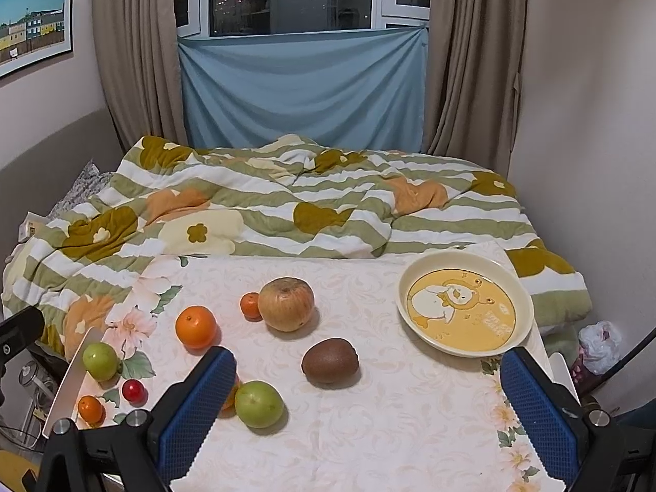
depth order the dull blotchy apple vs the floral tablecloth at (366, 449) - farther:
The dull blotchy apple
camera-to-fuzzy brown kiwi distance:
0.330 meters
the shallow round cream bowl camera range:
0.477 meters
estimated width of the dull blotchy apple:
0.072 meters
